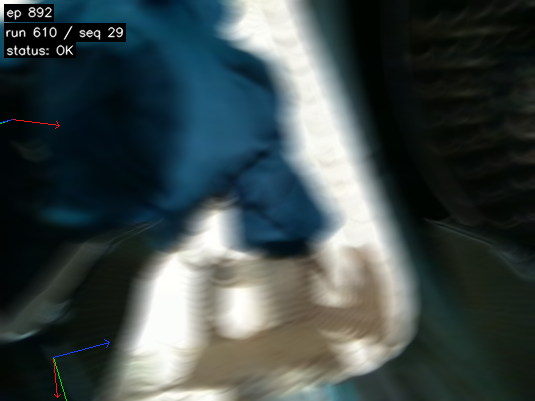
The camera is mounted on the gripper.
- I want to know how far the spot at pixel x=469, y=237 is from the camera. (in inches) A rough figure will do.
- 3 inches.
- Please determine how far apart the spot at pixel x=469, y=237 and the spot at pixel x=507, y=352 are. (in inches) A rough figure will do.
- 1 inch.
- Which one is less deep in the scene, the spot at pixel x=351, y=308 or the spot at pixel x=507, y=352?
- The spot at pixel x=507, y=352.
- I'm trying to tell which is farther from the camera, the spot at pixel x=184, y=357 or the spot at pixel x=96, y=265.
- The spot at pixel x=184, y=357.
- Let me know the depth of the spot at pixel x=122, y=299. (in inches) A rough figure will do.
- 3 inches.
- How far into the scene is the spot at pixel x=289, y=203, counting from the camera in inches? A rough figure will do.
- 9 inches.
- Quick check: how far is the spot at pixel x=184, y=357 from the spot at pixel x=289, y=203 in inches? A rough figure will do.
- 5 inches.
